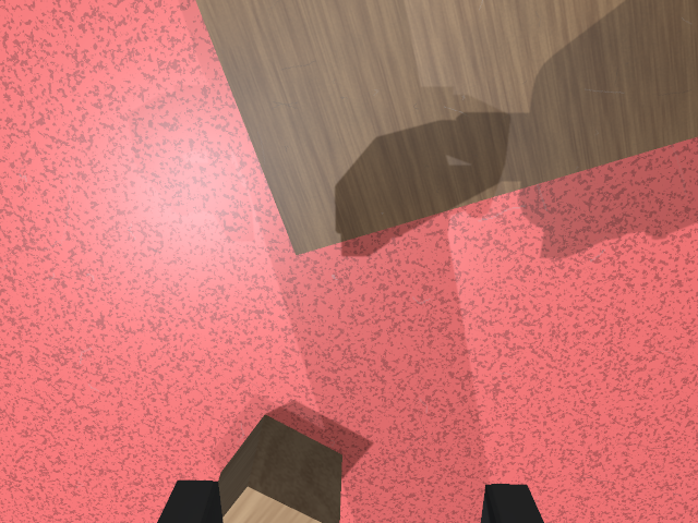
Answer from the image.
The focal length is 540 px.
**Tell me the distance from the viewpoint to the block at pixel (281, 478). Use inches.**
8.5

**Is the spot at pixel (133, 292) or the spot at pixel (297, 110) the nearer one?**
spot at pixel (297, 110)

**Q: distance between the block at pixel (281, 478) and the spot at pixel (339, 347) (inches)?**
2.2

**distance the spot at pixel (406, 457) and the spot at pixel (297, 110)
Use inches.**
6.4

